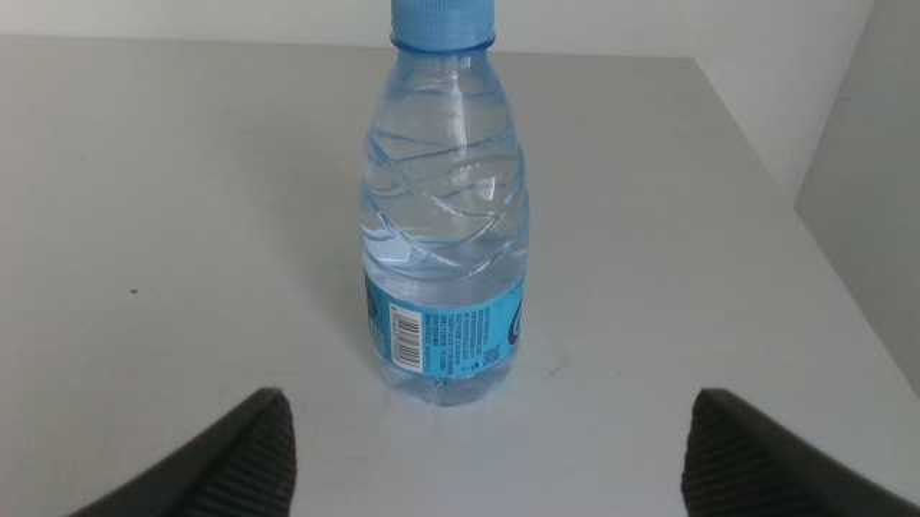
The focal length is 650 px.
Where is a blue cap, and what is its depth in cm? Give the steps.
Pixel: (439, 26)
Edges: (393, 25), (492, 25)
Apparent size = 492 - 393 = 99 px
Real size ≈ 3.0 cm
Distance = focal length · real size / apparent size = 650 · 3.0 / 99 = 19.7 cm
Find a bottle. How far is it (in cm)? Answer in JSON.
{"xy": [442, 181], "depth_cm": 21.5}
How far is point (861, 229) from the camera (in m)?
0.588
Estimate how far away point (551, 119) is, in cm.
50.2
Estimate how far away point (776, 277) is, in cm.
36.4
